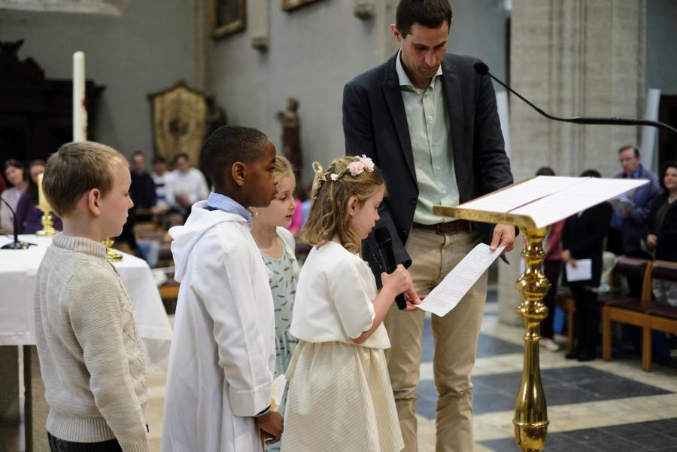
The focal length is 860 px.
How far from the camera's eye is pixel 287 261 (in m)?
3.47

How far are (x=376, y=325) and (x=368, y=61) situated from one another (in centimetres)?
822

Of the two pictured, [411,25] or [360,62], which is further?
[360,62]

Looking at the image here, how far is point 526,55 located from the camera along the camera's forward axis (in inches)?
303

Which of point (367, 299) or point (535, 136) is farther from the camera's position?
point (535, 136)

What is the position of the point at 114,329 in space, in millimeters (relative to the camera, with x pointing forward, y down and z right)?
(2109, 254, -550)

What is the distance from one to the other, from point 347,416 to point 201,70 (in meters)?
14.4

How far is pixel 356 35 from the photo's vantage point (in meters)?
10.9

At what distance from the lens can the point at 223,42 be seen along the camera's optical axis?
51.5 ft

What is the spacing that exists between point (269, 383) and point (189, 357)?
22 cm

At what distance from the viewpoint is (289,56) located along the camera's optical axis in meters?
13.2

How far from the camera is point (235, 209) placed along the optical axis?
2293 millimetres

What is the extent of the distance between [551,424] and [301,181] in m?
7.95

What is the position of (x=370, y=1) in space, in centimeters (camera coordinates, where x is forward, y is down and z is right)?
(1022, -267, 38)

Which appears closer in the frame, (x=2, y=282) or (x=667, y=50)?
(x=2, y=282)

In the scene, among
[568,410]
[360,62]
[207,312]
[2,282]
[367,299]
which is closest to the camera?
[207,312]

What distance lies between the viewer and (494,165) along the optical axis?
3.13 m

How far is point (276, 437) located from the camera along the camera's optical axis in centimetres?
232

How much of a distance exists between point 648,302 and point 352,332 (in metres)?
4.40

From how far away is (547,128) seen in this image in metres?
7.72

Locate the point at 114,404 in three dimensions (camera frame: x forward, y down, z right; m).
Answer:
(2.11, 0.44, -0.55)

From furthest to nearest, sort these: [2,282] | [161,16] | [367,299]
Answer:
1. [161,16]
2. [2,282]
3. [367,299]

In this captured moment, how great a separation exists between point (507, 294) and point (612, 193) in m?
6.04
